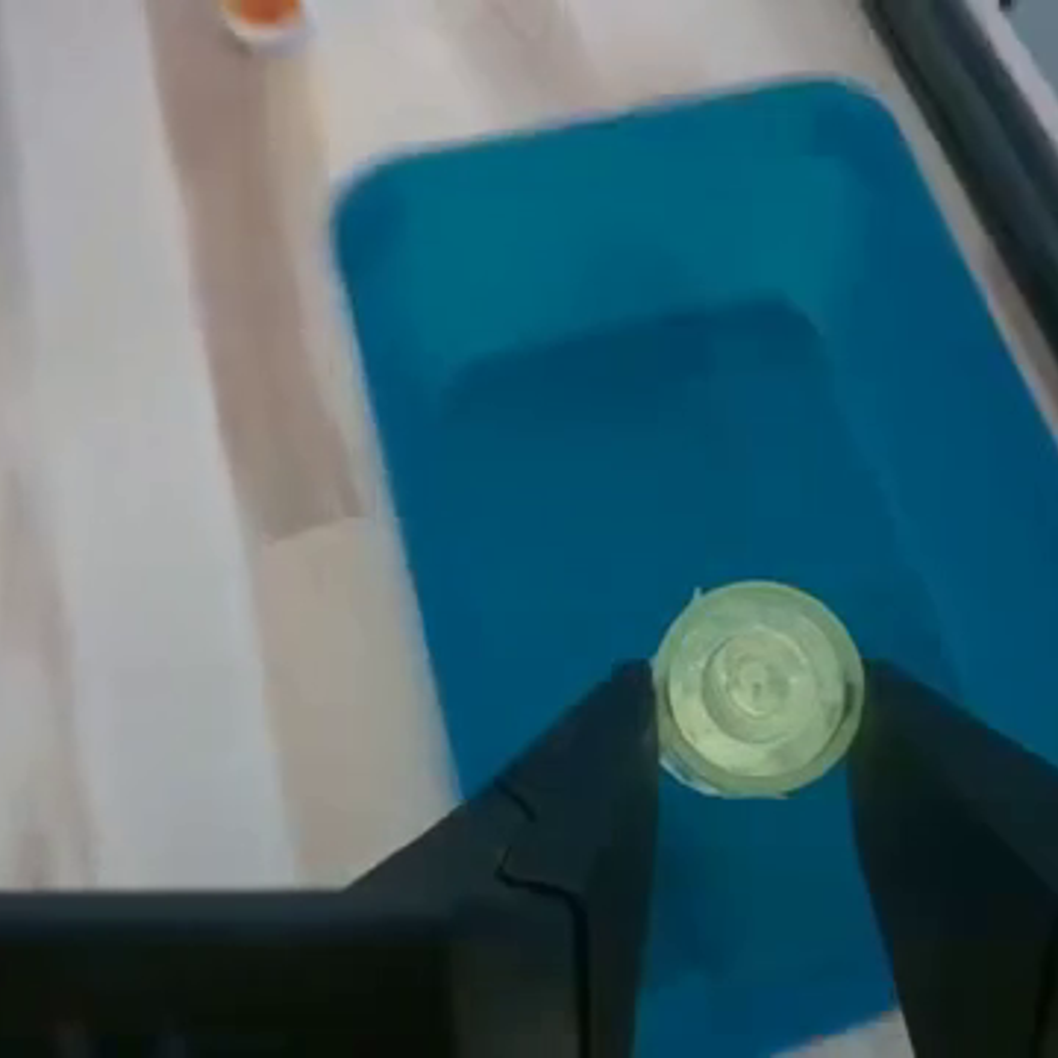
Q1. The yellow bottle at [753, 692] — how wide is it in reality (mm)?
A1. 22 millimeters

Q2. Give the 3D distance separating the basket at [603, 354] and the yellow bottle at [753, 692].
A. 179 millimeters
B. 377 millimeters
A2. A. 179 millimeters

Q3. From where the camera stands, is the yellow bottle at [753, 692] or the basket at [603, 354] closer?
A. the yellow bottle
B. the basket
A3. A. the yellow bottle

